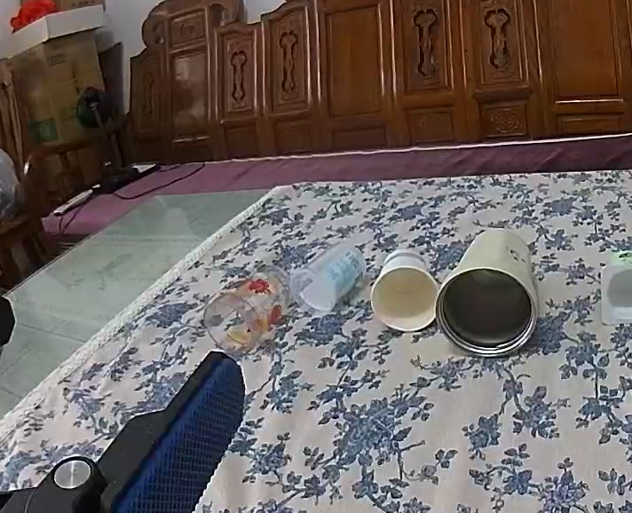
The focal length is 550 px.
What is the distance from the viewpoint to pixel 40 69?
1913mm

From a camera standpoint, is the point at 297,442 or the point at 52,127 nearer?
the point at 297,442

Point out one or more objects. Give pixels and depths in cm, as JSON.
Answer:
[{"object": "cream metal tumbler", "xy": [489, 295], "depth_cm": 50.7}, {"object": "white paper cup", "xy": [402, 290], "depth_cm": 54.6}, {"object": "small green-and-white cup", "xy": [631, 287], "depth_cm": 44.9}, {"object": "translucent plastic cup", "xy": [331, 275], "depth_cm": 61.4}]

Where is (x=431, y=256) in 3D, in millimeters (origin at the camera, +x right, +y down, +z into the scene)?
(148, 0, 691)

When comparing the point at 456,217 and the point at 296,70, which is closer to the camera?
the point at 456,217

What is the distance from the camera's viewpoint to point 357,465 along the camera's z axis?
1.339 ft

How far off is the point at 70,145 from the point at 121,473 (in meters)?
2.126

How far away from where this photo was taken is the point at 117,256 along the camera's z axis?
97.4 cm

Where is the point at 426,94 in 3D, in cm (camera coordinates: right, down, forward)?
(31.8, -48.0, 154.9)

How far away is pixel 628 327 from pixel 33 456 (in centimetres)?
61.5

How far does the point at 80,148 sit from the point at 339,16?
1.115m

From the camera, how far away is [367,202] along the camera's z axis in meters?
0.910

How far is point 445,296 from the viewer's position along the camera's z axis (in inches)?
19.03

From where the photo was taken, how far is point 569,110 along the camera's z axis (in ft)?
4.410

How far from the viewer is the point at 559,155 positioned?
4.041 ft

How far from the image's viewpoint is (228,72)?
1.910 meters

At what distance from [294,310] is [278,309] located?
0.040 meters

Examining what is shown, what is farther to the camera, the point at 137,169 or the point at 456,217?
the point at 137,169
